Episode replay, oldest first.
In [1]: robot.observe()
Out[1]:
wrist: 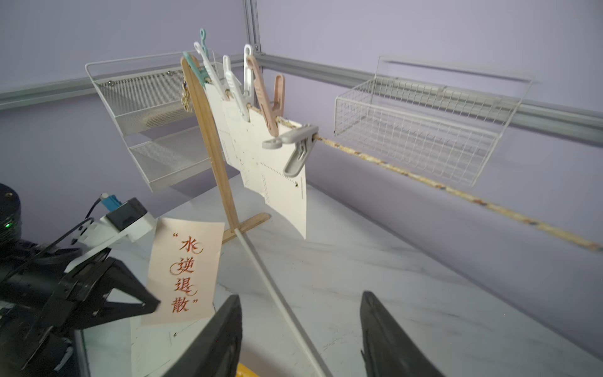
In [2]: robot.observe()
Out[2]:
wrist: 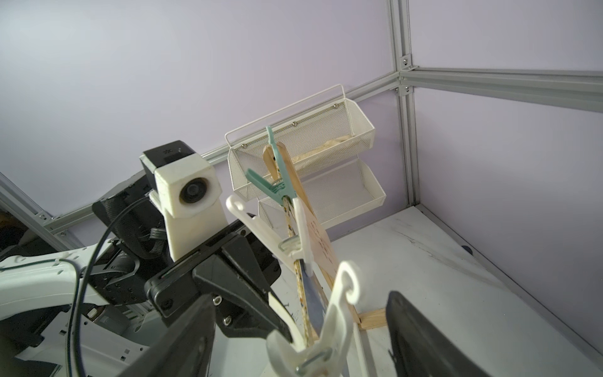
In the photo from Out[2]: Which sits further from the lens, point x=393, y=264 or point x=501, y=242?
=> point x=393, y=264
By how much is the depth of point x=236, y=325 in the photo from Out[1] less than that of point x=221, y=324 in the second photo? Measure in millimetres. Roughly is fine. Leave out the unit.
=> 77
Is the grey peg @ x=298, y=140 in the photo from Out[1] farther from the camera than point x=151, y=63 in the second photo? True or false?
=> False
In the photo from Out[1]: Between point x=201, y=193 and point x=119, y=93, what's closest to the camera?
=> point x=119, y=93
